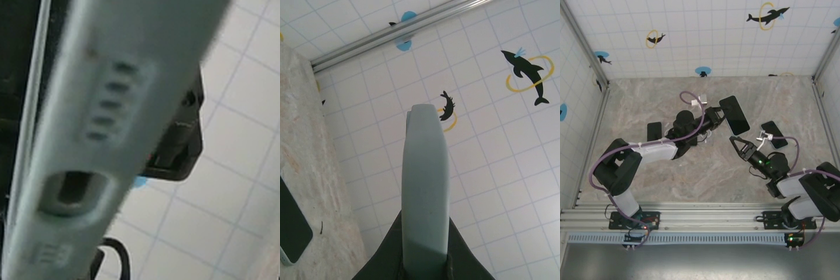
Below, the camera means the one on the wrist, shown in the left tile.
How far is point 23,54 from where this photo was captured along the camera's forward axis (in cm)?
13.8

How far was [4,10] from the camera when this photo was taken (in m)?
0.13

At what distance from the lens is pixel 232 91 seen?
2.754ft

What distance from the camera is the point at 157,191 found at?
0.80m

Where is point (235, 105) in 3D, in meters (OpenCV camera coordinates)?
(0.146, -0.053, 0.836)

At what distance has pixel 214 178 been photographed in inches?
31.96

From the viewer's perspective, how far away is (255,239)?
2.637ft

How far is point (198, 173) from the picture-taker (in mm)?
813

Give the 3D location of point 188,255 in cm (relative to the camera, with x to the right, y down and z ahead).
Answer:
(6.9, 15.9, 79.0)

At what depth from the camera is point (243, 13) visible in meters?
0.87

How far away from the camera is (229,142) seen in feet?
2.71

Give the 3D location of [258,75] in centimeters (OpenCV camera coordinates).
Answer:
(18.4, -10.1, 84.9)
